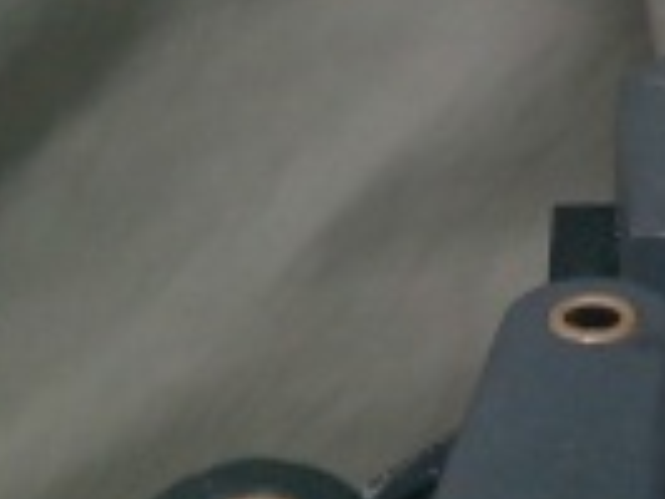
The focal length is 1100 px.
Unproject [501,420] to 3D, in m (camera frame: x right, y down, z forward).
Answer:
(0.010, 0.010, 0.064)

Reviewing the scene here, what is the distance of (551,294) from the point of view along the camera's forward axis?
77mm

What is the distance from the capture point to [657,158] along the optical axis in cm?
9.0

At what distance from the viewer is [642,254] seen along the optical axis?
0.079 m

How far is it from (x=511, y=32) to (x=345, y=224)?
0.037 m

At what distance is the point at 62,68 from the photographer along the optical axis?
143 millimetres

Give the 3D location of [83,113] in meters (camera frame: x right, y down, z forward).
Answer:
(-0.030, -0.017, 0.145)

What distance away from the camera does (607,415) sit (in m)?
0.063

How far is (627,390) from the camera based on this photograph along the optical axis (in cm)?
6.5

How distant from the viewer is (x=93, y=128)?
0.145 meters

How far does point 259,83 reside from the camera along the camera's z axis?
14.7cm

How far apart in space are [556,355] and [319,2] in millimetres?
92

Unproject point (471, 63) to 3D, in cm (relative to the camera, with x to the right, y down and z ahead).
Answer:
(1.9, -2.5, 14.8)

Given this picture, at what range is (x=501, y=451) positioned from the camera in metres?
0.062
